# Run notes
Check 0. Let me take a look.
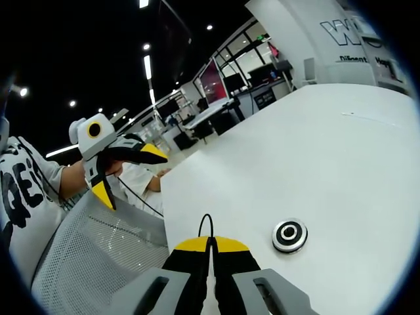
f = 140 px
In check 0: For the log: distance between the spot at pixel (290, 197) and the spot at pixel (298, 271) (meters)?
about 0.12 m

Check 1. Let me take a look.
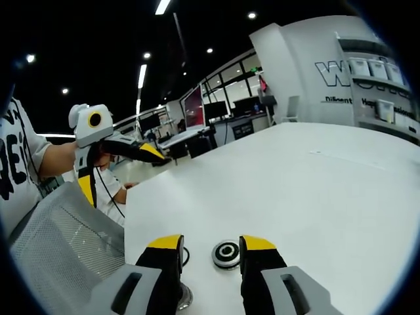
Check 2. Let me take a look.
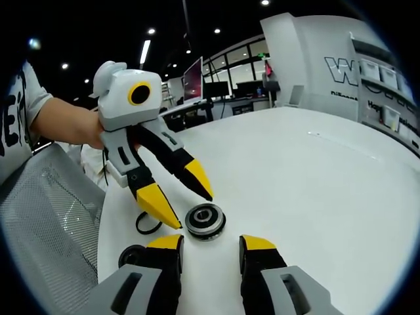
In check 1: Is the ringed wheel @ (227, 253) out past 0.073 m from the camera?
yes

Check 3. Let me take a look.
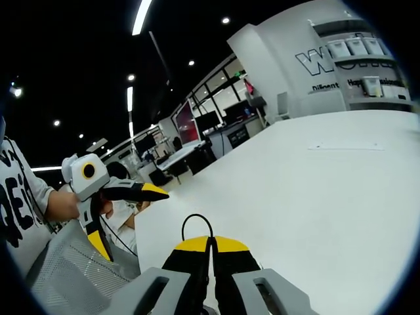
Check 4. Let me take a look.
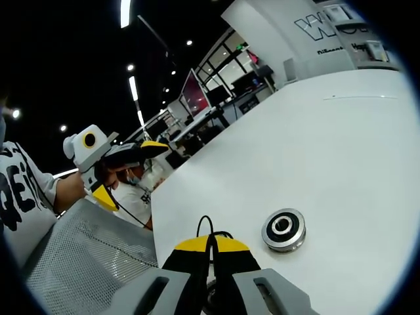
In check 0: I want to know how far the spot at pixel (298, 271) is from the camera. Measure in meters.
about 0.09 m

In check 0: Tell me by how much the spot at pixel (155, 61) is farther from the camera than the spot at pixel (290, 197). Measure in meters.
about 2.37 m

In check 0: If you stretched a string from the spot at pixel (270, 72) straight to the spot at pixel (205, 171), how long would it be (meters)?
about 2.71 m

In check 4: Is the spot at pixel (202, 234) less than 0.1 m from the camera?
no

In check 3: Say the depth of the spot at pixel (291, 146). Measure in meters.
about 0.47 m

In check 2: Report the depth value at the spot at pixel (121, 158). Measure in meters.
about 0.11 m

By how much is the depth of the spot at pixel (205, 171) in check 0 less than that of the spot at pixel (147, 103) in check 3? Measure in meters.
3.21 m

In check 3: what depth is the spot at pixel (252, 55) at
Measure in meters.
about 1.78 m

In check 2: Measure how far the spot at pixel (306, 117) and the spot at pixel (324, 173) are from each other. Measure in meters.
about 0.53 m

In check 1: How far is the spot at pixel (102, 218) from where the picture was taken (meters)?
about 0.24 m

